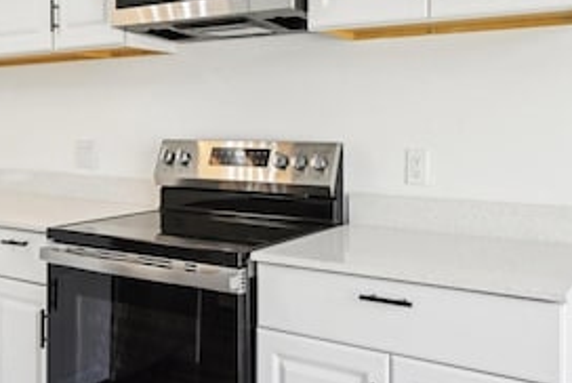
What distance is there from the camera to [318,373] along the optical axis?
1822 millimetres

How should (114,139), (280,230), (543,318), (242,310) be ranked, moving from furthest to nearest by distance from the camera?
1. (114,139)
2. (280,230)
3. (242,310)
4. (543,318)

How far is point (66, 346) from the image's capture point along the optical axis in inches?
87.9

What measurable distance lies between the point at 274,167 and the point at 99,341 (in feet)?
2.52

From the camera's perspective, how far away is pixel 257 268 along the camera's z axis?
188 cm

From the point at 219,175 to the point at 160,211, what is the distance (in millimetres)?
265

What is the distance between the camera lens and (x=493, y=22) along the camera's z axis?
2.01 m

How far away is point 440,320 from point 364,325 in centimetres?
18

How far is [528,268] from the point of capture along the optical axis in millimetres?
1744

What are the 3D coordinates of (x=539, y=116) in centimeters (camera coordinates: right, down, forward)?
(71, -22, 212)

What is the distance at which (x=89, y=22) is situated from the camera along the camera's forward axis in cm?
251

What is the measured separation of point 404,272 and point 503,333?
0.23 meters

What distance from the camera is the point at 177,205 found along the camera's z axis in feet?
8.56

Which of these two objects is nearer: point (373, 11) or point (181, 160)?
point (373, 11)

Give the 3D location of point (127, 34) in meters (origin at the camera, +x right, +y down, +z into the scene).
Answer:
(-0.55, -0.55, 2.47)

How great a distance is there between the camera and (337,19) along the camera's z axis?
6.68 ft

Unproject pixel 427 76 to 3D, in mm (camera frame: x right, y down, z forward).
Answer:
(430, -356, 2269)

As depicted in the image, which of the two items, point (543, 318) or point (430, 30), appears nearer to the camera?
point (543, 318)

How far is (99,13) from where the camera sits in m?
2.49

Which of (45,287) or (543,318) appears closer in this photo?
(543,318)

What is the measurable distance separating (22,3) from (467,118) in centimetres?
169

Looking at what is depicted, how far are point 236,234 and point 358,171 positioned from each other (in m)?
0.49

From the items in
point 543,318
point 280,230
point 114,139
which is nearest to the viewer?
point 543,318
